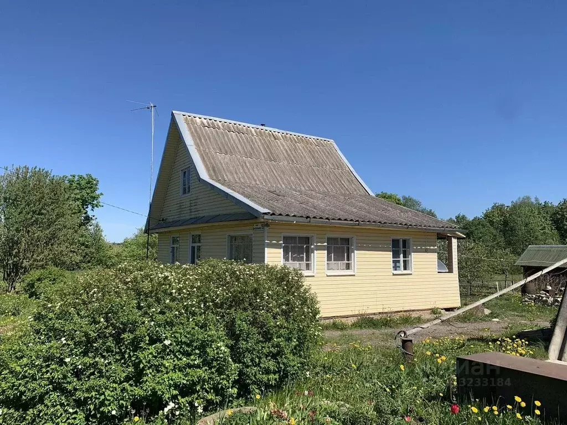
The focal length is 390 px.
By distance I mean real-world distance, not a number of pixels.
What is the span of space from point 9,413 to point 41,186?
2091 centimetres

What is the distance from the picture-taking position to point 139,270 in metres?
5.44

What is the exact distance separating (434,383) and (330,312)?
703 cm

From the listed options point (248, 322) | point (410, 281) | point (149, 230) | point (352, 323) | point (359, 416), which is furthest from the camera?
point (149, 230)

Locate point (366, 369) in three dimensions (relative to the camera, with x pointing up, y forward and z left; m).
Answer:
(-2.31, 5.76, -1.22)

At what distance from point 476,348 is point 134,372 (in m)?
6.47

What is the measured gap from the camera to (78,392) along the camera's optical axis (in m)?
3.95

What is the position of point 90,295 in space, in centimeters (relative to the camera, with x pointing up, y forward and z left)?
(-99, 467, 230)

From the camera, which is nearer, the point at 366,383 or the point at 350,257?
the point at 366,383

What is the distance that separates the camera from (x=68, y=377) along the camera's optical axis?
158 inches

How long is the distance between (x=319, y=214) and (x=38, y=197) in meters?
17.4

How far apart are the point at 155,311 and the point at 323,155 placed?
1548 centimetres

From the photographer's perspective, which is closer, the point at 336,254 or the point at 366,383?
the point at 366,383

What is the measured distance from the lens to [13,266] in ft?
67.5

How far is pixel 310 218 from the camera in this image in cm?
1099

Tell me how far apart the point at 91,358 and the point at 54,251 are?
2041 centimetres

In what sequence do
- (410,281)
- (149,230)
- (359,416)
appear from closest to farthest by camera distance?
(359,416)
(410,281)
(149,230)

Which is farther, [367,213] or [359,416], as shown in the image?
[367,213]

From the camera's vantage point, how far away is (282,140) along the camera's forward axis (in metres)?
18.4

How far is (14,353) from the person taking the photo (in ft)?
13.8

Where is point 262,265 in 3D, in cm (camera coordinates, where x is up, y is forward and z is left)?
(-90, 664, 35)

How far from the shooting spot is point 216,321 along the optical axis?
190 inches

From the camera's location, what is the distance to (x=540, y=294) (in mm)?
18984
